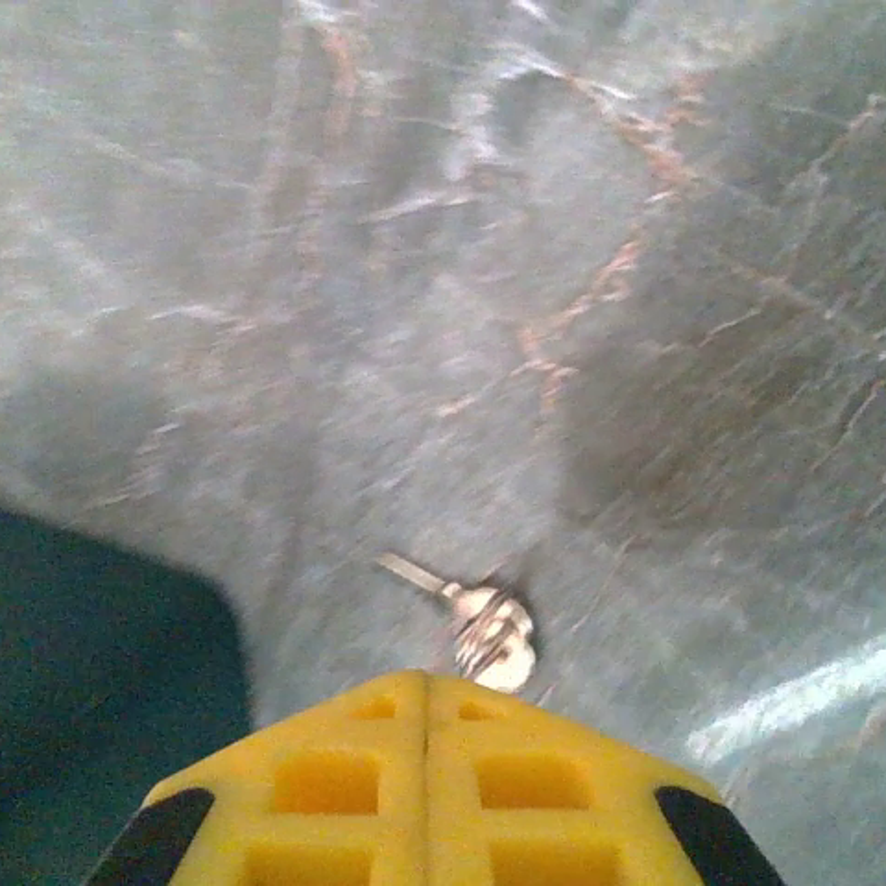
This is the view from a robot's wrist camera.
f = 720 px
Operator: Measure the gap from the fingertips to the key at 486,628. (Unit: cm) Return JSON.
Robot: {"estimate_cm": 3.4}
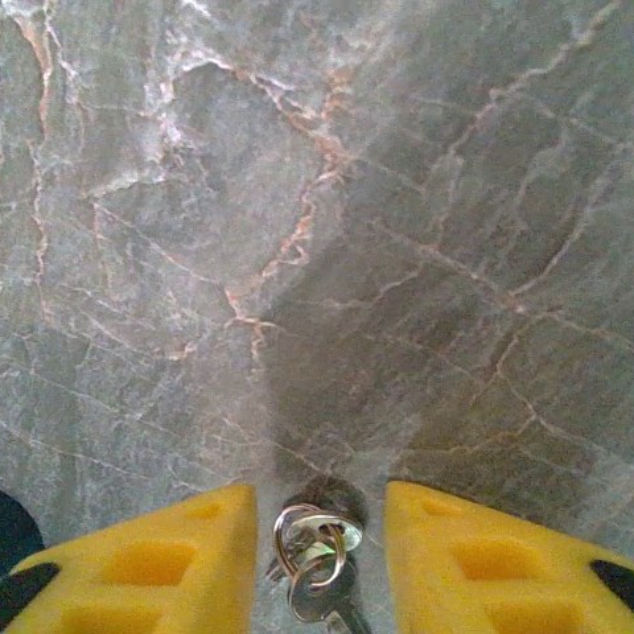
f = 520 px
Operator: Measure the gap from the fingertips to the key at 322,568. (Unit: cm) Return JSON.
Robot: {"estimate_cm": 1.4}
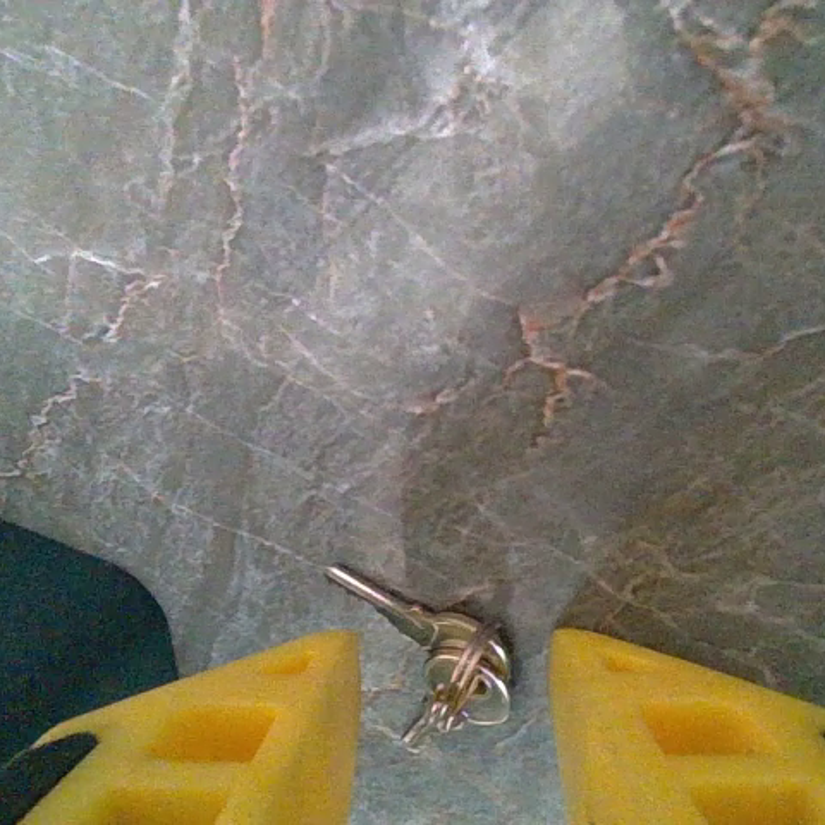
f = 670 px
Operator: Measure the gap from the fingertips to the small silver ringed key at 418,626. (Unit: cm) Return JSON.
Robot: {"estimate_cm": 0.8}
